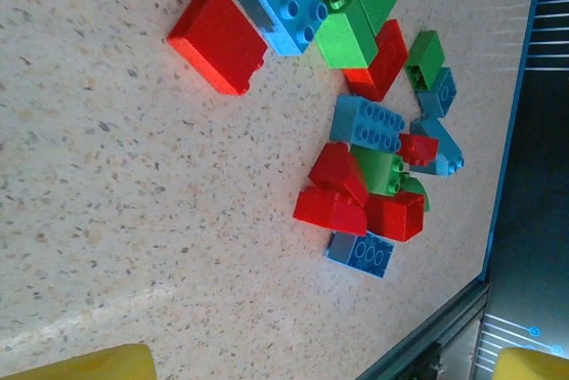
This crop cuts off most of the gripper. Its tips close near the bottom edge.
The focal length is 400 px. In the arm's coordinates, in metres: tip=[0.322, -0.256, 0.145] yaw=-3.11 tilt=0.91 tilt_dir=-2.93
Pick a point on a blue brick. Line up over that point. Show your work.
Blue brick: pixel (287, 5)
Going straight down, the gripper lands at: (86, 237)
Gap right in the picture ~ 0.101 m
Gap up in the picture ~ 0.099 m
Picture right, in the arm's axes = (cos(yaw), sin(yaw)) = (cos(-3.11), sin(-3.11)) = (-1.000, -0.032)
Picture up, in the arm's axes = (-sin(yaw), cos(yaw)) = (0.032, -1.000)
Move = gap right * picture right + gap up * picture up = 0.101 * (-1.000, -0.032) + 0.099 * (0.032, -1.000) = (-0.098, -0.102) m
New position = tip + move = (0.322, -0.256) + (-0.098, -0.102) = (0.224, -0.358) m
Distance to move = sqrt((-0.098)**2 + (-0.102)**2) = 0.141 m
Already lined up (within 0.02 m)? 0.141 >= 0.02, so no
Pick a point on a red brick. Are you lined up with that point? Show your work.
Red brick: pixel (219, 41)
Going straight down, the gripper lands at: (86, 237)
Gap right in the picture ~ 0.066 m
Gap up in the picture ~ 0.081 m
Picture right, in the arm's axes = (cos(yaw), sin(yaw)) = (cos(-3.11), sin(-3.11)) = (-1.000, -0.032)
Picture up, in the arm's axes = (-sin(yaw), cos(yaw)) = (0.032, -1.000)
Move = gap right * picture right + gap up * picture up = 0.066 * (-1.000, -0.032) + 0.081 * (0.032, -1.000) = (-0.063, -0.083) m
New position = tip + move = (0.322, -0.256) + (-0.063, -0.083) = (0.259, -0.339) m
Distance to move = sqrt((-0.063)**2 + (-0.083)**2) = 0.104 m
Lined up (within 0.02 m)? 0.104 >= 0.02, so no
